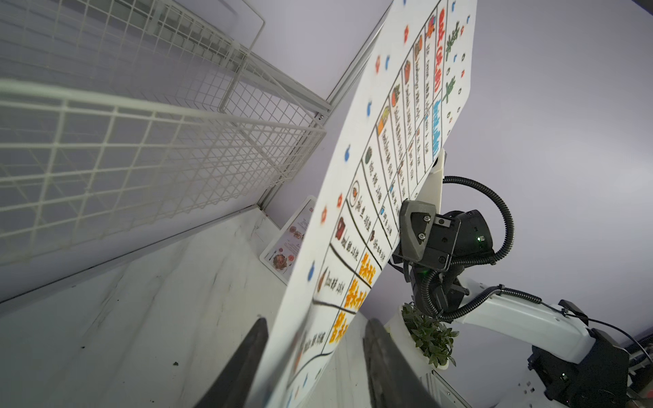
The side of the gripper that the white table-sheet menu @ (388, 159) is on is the right.
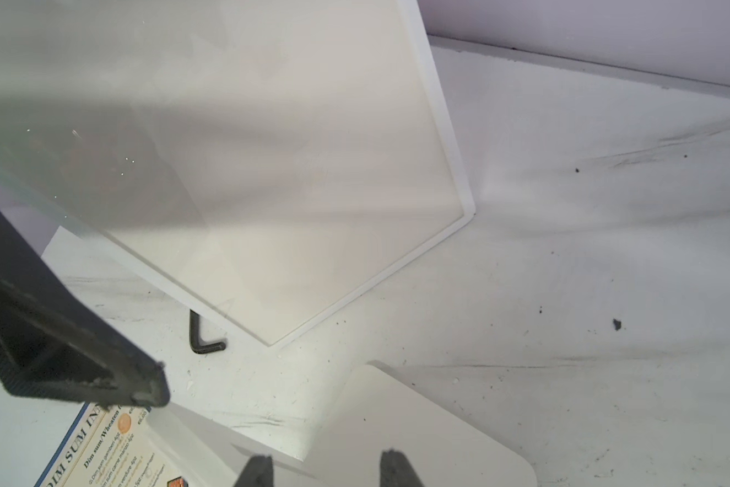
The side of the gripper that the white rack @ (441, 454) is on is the right.
